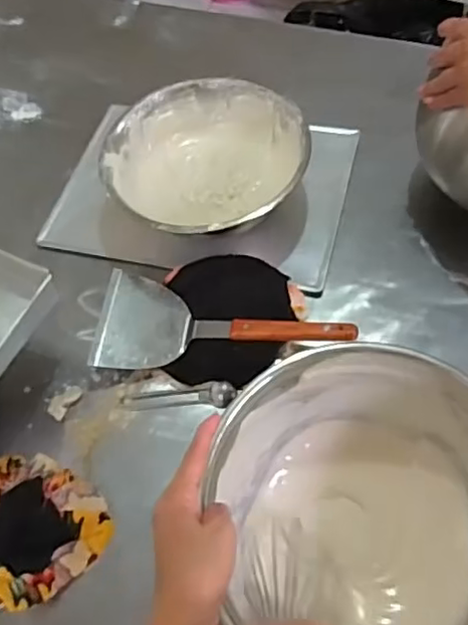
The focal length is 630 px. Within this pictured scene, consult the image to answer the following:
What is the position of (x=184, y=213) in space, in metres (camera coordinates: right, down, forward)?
(-0.058, -0.120, 0.752)

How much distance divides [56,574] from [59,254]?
366 millimetres

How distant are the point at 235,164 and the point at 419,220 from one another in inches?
9.26

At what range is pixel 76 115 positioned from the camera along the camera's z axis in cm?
91.5

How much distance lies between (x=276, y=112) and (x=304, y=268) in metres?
0.195

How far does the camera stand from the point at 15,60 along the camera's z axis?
95.1 centimetres

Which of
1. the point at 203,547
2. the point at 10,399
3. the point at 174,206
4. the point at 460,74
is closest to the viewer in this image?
the point at 203,547

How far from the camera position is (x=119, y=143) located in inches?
29.51

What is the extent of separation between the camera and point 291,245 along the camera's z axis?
738 millimetres

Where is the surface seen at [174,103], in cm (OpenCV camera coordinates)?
(-7.2, -25.8, 76.9)

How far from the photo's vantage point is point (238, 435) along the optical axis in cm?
52.5

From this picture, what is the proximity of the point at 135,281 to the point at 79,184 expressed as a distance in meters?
0.187

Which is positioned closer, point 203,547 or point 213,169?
point 203,547

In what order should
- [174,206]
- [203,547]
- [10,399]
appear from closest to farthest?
[203,547] < [10,399] < [174,206]

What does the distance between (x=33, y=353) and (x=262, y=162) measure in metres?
0.345

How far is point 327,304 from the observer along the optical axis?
2.272 feet

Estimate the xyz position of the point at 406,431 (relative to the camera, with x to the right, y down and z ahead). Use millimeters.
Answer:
(159, 107, 583)

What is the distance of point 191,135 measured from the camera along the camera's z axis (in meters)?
0.777

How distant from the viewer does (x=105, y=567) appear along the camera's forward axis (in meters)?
0.578

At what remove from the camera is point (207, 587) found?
0.411 meters

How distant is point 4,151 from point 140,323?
14.29 inches

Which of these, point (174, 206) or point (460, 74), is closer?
point (460, 74)
